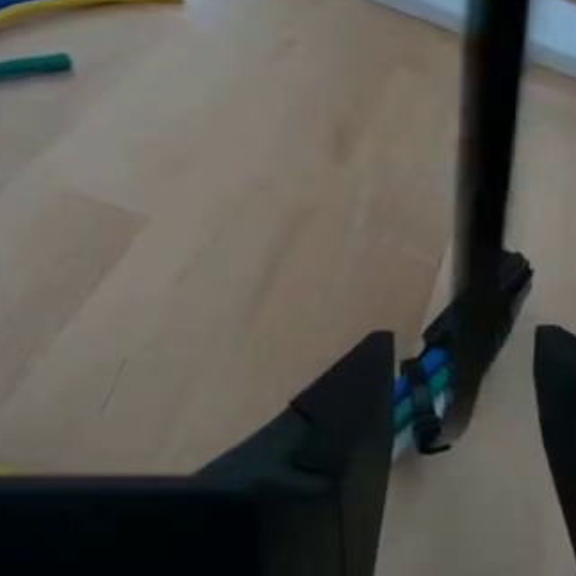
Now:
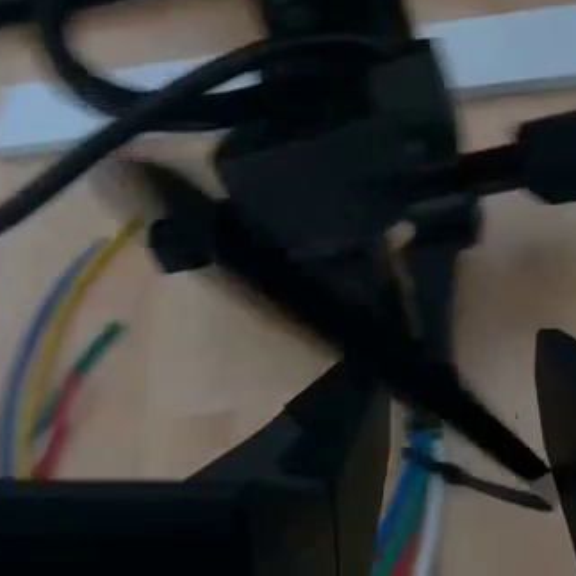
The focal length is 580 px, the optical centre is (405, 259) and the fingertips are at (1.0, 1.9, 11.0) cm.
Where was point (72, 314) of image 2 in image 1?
[13, 26]
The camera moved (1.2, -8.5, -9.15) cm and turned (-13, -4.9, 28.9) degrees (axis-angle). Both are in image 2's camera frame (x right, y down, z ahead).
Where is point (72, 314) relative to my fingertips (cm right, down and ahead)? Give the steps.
In image 1: (13, 26)
Lens distortion: small
With the camera's turn undone = (13, 26) rotated by (13, 4.9, -28.9) degrees = (-42, 105)
Parallax in y = 105 - 314 = -209 px
Pixels from centre = 105 - 259 = -154 px
Depth = (focal length · move down - pixels from centre · move ahead) / parallax = (580 · (-8.5) - (-154) · (-9.15)) / (-209) = (-4930 - 1409.1) / (-209) = -6339.1 / (-209) = 30.3 cm
Right of the camera ≈ -17.6 cm
Down from the camera ≈ 2.9 cm
From the fingertips = (right, down, depth) - fingertips = (-17.6, 2.9, 30.3) - (1.0, 1.9, 11.0) = (-18.6, 1.0, 19.3) cm
Between the fingers? no
